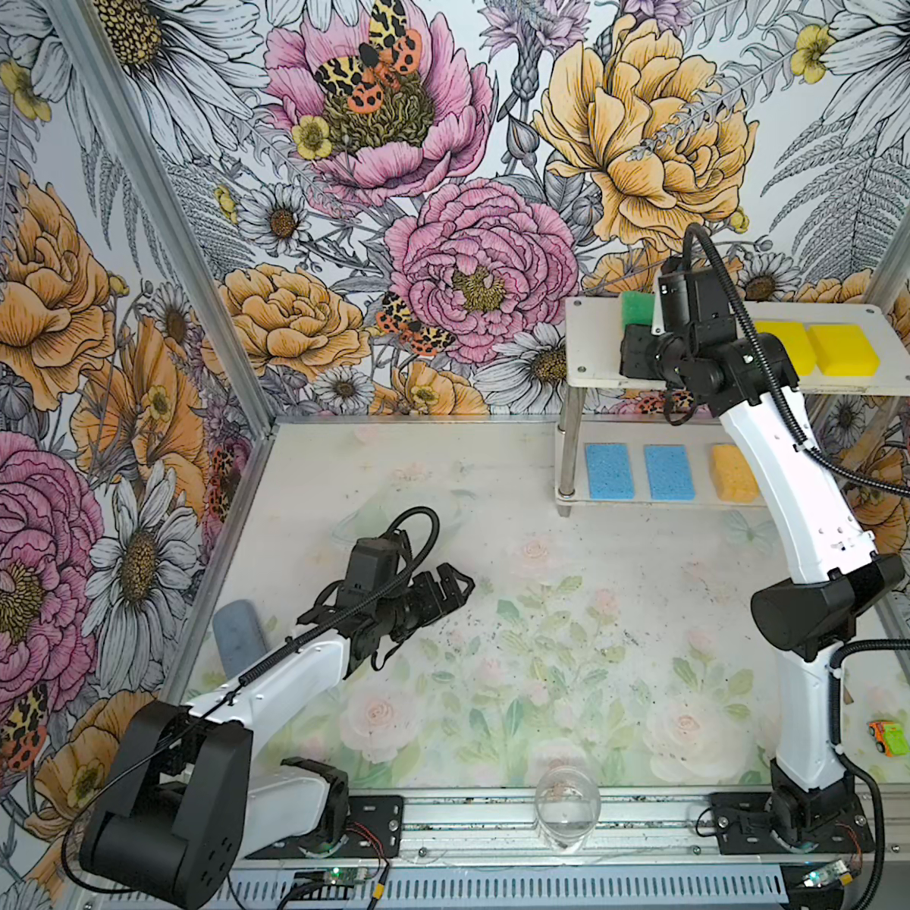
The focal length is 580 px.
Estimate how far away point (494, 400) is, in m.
1.261
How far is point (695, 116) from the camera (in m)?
0.851
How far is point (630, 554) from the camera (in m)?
1.032
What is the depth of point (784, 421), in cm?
53.7
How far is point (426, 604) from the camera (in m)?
0.792
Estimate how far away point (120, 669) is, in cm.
82.9
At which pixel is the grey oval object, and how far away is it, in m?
(239, 633), 0.906 m
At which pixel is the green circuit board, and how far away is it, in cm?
(837, 869), 72.1 cm
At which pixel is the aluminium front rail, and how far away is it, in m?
(444, 829), 0.765 m
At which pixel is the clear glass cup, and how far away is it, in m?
(567, 802), 0.783 m
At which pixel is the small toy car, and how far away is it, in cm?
(890, 738), 80.5 cm
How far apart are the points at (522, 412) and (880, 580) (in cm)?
86.2
